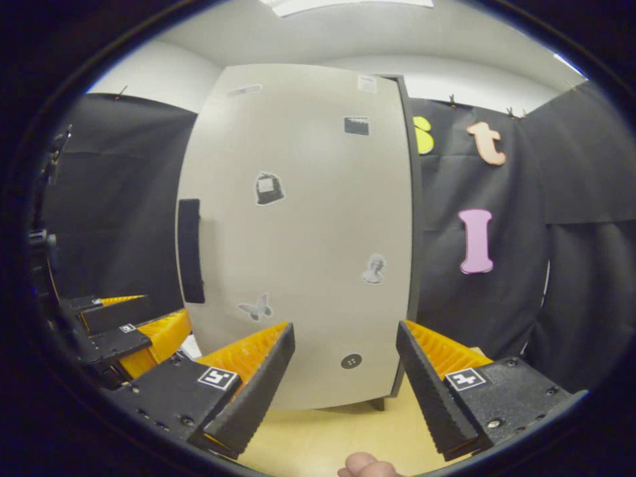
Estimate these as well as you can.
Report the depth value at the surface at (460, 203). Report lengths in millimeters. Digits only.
730
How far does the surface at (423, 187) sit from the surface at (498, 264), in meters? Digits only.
0.510
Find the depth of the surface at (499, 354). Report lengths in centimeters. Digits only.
62.9
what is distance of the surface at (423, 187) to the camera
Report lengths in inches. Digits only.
31.0
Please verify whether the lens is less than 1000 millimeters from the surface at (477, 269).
yes
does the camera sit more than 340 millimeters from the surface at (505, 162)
yes
